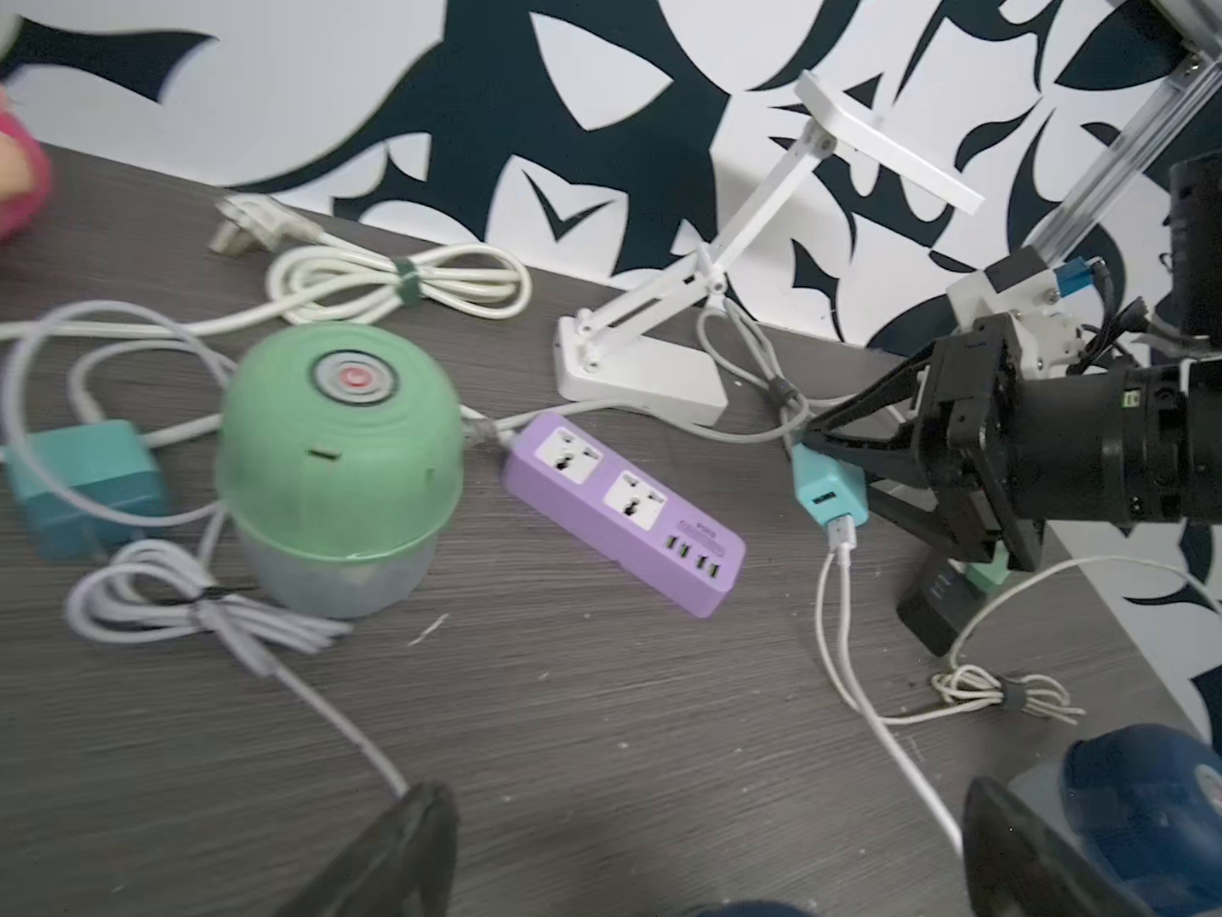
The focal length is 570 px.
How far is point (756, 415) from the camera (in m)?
0.548
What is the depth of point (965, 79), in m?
0.571
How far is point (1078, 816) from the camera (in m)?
0.327
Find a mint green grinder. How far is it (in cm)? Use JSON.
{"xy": [342, 438], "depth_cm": 20.3}
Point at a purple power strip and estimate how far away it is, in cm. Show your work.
Pixel: (569, 477)
Edge pixels: (515, 440), (732, 586)
Size in the image = sqrt((732 - 515)^2 + (586 - 440)^2) = 262 px
Actual size: about 15.8 cm
Distance = focal length * actual size / size in the image = 570 * 15.8 / 262 = 34.4 cm
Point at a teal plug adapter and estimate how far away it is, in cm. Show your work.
Pixel: (830, 484)
Edge pixels: (794, 486), (865, 484)
Size in the image = sqrt((865 - 794)^2 + (486 - 484)^2) = 71 px
Actual size: about 3.7 cm
Distance = focal length * actual size / size in the image = 570 * 3.7 / 71 = 29.7 cm
